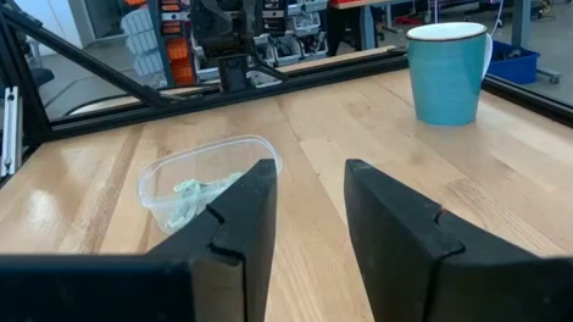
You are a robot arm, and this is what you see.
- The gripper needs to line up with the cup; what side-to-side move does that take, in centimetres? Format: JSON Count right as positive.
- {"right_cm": 20.4}
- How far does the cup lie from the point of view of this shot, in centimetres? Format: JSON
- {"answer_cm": 46.5}
